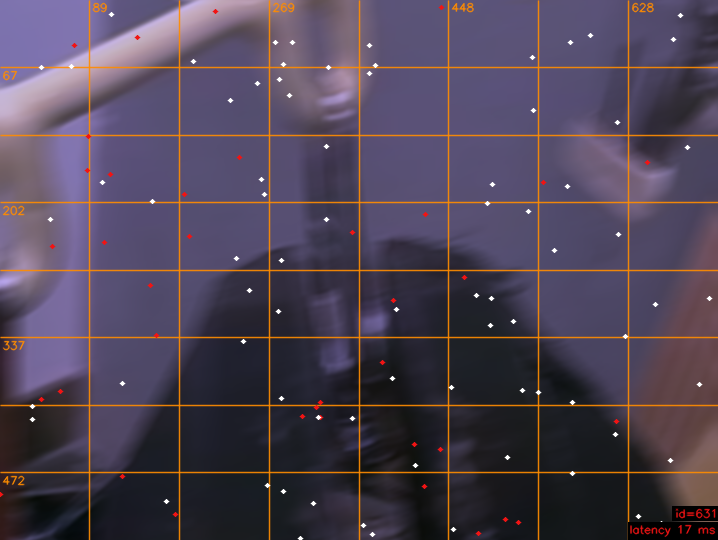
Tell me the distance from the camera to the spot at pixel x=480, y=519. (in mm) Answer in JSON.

{"value_mm": 68}

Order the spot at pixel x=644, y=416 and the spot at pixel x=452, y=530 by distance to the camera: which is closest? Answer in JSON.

{"value": "spot at pixel x=452, y=530"}

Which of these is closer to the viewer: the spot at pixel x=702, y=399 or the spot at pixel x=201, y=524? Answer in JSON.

{"value": "spot at pixel x=201, y=524"}

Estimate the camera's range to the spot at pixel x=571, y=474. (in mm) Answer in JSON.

{"value_mm": 73}

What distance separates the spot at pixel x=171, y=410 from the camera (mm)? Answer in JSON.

{"value_mm": 79}

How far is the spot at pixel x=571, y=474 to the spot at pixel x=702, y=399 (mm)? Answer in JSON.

{"value_mm": 451}

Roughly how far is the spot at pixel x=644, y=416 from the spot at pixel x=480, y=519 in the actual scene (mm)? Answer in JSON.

{"value_mm": 470}

